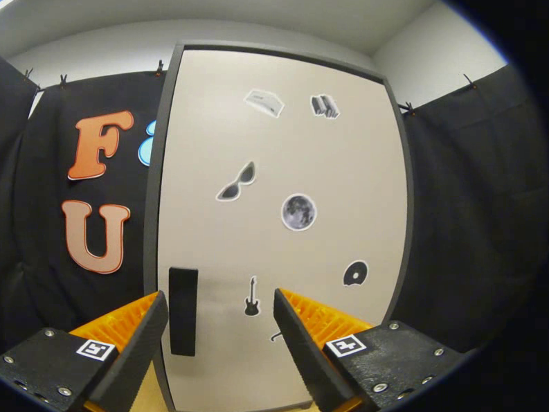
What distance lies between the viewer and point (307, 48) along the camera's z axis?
1481 millimetres

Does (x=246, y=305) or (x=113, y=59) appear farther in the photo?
(x=113, y=59)

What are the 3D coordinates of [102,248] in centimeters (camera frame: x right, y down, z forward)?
(-57.4, 18.0, 60.1)

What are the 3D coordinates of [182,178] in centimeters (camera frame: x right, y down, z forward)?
(-9.4, -3.2, 21.7)

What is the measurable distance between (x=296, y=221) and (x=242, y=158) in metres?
0.10

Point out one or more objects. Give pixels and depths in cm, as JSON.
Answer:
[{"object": "shoe cabinet", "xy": [284, 149], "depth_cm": 24.9}, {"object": "black vertical handle", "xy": [183, 311], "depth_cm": 20.8}]

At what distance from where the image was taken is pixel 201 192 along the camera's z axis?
0.22 meters

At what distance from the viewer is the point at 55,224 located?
1.827 feet

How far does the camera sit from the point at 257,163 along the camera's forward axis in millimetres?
239

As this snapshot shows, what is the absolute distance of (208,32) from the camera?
3.939ft

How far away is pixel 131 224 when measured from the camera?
63.1cm

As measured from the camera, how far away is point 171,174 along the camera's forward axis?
215mm

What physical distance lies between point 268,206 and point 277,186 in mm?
27

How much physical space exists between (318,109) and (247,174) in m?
0.14

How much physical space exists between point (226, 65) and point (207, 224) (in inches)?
9.25

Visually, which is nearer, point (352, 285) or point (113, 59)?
point (352, 285)

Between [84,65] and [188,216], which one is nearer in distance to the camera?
[188,216]

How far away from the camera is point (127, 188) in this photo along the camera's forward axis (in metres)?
0.64
